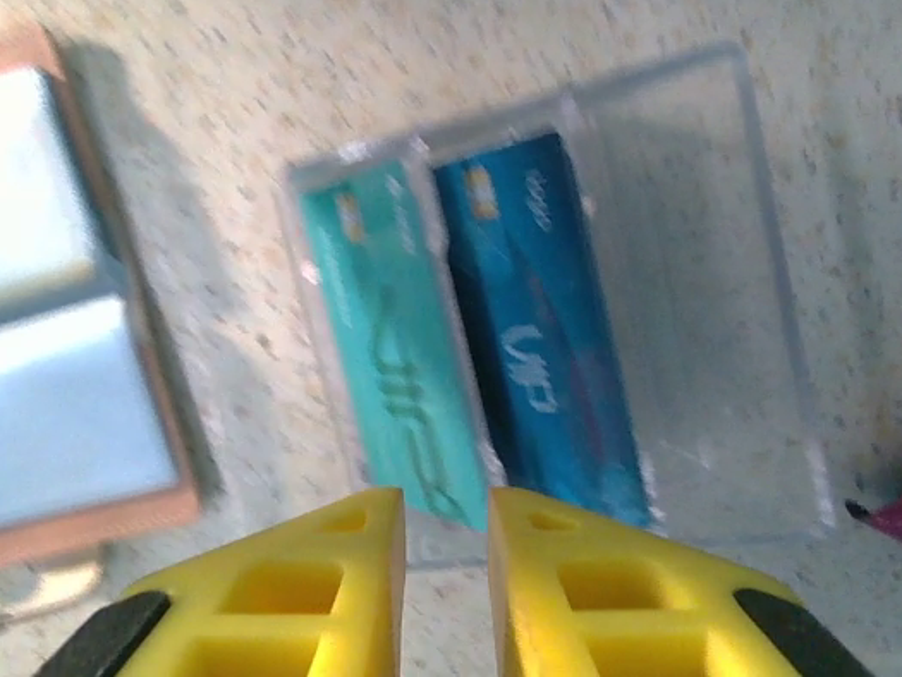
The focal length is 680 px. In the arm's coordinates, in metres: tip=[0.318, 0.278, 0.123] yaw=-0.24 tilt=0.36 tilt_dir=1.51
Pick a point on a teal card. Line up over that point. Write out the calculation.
Teal card: at (399, 351)
Spot straight below the gripper: (461, 389)
Offset right in the image ≈ -0.016 m
Offset up in the image ≈ 0.006 m
Image right, in the arm's axes = (cos(yaw), sin(yaw)) = (cos(-0.24), sin(-0.24)) = (0.971, -0.238)
Image up, in the arm's axes = (-sin(yaw), cos(yaw)) = (0.238, 0.971)
Move = offset right × image right + offset up × image up = -0.016 × (0.971, -0.238) + 0.006 × (0.238, 0.971) = (-0.014, 0.010) m
Target = tip + move = (0.318, 0.278) + (-0.014, 0.010) = (0.304, 0.288) m
Distance to move = √((-0.014)² + 0.010²) = 0.017 m
Lined up already (within 0.02 m)? 0.017 < 0.02, so yes
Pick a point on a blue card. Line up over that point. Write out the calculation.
Blue card: at (545, 317)
Spot straight below the gripper: (461, 389)
Offset right in the image ≈ 0.019 m
Offset up in the image ≈ 0.018 m
Image right, in the arm's axes = (cos(yaw), sin(yaw)) = (cos(-0.24), sin(-0.24)) = (0.971, -0.238)
Image up, in the arm's axes = (-sin(yaw), cos(yaw)) = (0.238, 0.971)
Move = offset right × image right + offset up × image up = 0.019 × (0.971, -0.238) + 0.018 × (0.238, 0.971) = (0.023, 0.013) m
Target = tip + move = (0.318, 0.278) + (0.023, 0.013) = (0.341, 0.291) m
Distance to move = √(0.023² + 0.013²) = 0.026 m
Lined up already (within 0.02 m)? 0.026 ≥ 0.02, so no
